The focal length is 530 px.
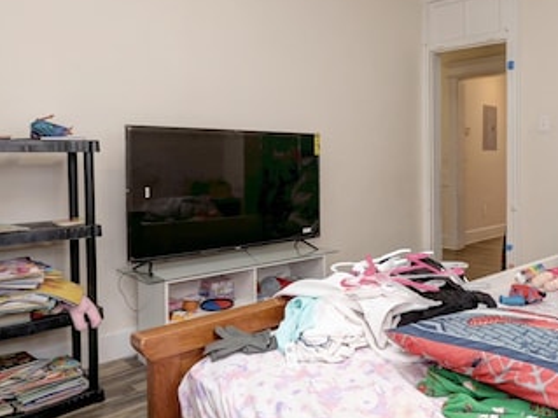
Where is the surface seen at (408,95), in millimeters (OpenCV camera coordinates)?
(1139, -1001, 4493)

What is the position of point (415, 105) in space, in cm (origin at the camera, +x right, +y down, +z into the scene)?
(122, -92, 456)

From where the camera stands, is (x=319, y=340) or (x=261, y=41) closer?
(x=319, y=340)

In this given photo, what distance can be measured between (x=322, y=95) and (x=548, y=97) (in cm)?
172

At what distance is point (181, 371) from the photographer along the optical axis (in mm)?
1517

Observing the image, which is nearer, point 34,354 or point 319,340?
point 319,340

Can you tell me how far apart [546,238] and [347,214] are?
1555 mm

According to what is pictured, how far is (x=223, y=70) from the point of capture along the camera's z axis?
350 cm

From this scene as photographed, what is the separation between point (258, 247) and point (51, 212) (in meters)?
1.20

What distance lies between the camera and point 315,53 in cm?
391

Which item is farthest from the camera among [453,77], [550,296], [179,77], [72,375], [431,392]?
[453,77]

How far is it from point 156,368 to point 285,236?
216cm

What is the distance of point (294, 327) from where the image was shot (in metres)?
1.50

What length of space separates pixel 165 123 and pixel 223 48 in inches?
24.8

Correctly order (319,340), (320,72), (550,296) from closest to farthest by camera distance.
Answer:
(319,340)
(550,296)
(320,72)

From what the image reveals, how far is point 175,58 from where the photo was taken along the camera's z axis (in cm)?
331

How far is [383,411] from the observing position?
3.69 ft

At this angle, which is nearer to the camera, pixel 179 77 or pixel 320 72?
pixel 179 77

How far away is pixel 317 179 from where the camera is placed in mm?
3723

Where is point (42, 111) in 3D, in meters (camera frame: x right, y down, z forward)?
(-1.14, -0.50, 2.93)

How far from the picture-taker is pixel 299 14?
3.80m

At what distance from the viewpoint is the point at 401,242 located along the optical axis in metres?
4.58

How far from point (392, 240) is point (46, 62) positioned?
9.34ft
